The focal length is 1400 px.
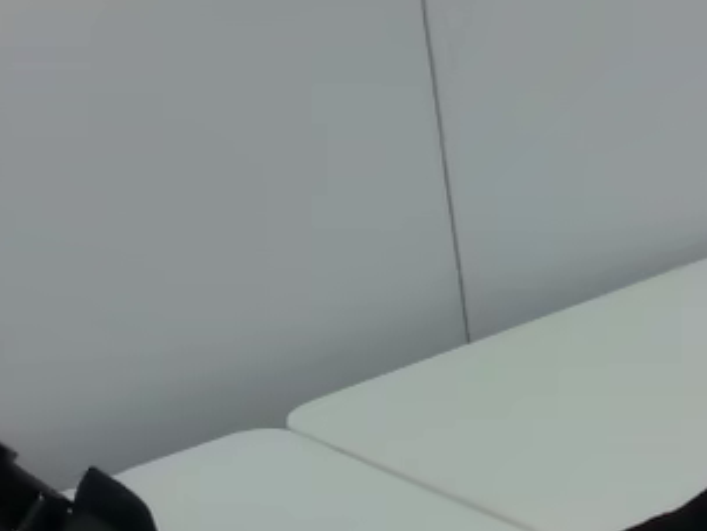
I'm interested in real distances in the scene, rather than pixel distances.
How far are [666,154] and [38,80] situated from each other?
45.8cm

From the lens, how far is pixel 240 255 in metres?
0.89

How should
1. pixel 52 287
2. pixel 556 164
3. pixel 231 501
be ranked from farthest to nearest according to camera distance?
pixel 556 164 → pixel 52 287 → pixel 231 501

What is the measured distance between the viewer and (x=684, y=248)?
104.6cm

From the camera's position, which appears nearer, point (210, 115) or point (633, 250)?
point (210, 115)

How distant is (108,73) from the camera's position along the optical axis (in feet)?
2.72

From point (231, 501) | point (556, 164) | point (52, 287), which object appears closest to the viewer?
point (231, 501)

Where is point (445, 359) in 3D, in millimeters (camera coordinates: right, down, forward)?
(58, 60, 890)

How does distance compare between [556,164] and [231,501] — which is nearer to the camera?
[231,501]

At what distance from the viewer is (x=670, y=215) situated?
1036 millimetres

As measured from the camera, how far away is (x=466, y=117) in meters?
0.94

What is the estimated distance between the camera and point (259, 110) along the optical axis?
0.88 m

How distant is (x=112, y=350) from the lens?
858 mm

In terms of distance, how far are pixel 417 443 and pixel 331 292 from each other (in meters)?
0.19

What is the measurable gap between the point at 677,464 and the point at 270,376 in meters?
0.31

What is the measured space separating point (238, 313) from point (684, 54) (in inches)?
14.79

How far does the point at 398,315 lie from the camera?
0.95m

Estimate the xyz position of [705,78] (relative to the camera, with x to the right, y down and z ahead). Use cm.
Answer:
(25.2, -13.4, 102.4)

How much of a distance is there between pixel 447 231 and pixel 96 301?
24.7cm

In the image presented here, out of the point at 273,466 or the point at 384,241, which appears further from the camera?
the point at 384,241

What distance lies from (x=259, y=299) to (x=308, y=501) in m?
0.22

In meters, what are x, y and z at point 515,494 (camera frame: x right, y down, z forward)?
(0.078, 0.110, 0.674)

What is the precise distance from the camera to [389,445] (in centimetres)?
76.2
